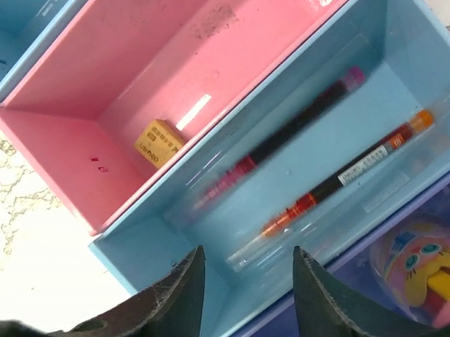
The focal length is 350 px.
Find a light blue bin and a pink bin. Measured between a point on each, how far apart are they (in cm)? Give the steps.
Light blue bin: pixel (386, 32), depth ≈ 16.5 cm
Pink bin: pixel (141, 57), depth ≈ 20.3 cm
Difference in the image plane ≈ 12.8 cm
Depth difference = 20.3 − 16.5 = 3.8 cm
Straight-line distance = √(difference in the image plane² + depth difference²) = √(12.8² + 3.8²) = 13.4 cm
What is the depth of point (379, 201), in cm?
16.2
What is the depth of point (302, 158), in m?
0.210
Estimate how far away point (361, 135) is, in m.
0.203
